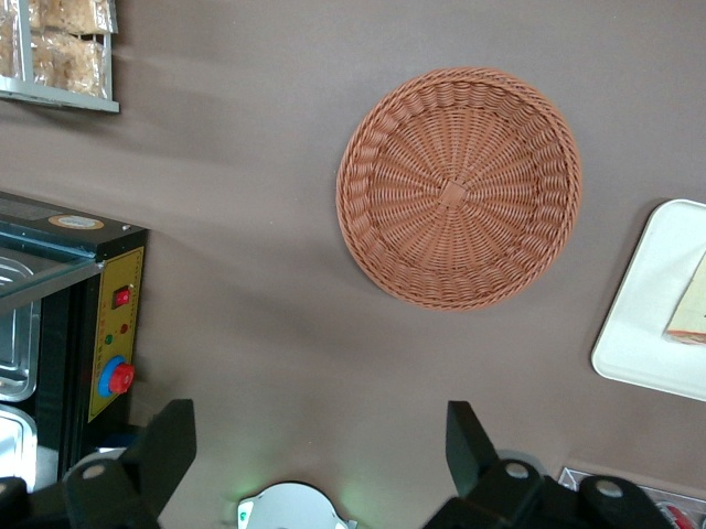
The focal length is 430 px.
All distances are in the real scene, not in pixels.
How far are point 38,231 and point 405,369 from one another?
1.657 ft

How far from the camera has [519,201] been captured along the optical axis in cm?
55.4

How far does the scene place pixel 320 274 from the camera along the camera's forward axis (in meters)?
0.61

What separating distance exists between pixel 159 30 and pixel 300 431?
0.60 m

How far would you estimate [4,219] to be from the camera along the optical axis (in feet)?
1.62

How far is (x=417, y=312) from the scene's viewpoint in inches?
24.34

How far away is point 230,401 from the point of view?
26.53 inches

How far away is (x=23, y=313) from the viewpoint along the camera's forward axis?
0.51 meters

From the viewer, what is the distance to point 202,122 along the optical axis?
566mm

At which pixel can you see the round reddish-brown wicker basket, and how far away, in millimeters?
(458, 187), 553 millimeters

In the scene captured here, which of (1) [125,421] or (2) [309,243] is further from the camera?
(1) [125,421]

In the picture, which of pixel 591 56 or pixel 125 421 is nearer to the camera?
pixel 591 56

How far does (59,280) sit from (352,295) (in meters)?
0.35

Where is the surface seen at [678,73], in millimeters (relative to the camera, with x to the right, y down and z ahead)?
(394, -240, 520)

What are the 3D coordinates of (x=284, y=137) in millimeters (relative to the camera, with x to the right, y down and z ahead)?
(-95, -176, 565)

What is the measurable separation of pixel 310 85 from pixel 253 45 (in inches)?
3.40

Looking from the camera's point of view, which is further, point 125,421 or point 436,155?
point 125,421

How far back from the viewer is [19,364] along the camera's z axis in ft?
1.71
